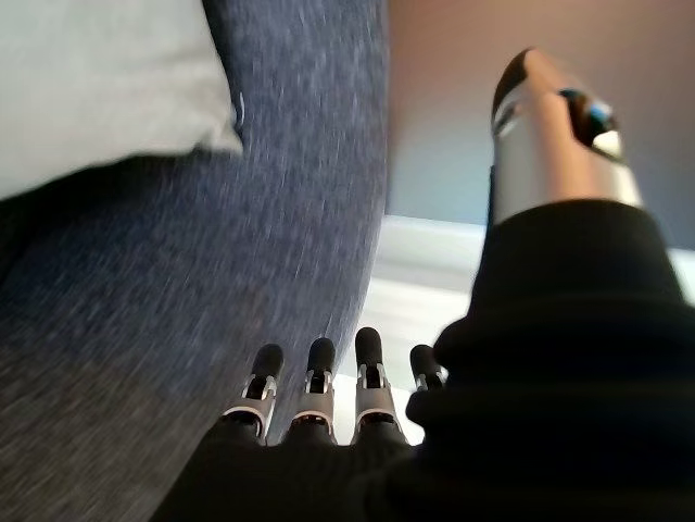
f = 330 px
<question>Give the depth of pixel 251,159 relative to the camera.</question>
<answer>Looks like 39.6 cm.</answer>
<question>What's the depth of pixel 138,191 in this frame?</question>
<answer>39.4 cm, roughly.</answer>
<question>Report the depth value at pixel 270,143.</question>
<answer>The depth is 39.4 cm.</answer>
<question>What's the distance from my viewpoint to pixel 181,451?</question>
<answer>It's about 28.2 cm away.</answer>
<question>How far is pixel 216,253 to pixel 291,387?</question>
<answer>My estimate is 17.2 cm.</answer>
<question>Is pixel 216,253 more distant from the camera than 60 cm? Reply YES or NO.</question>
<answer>NO</answer>
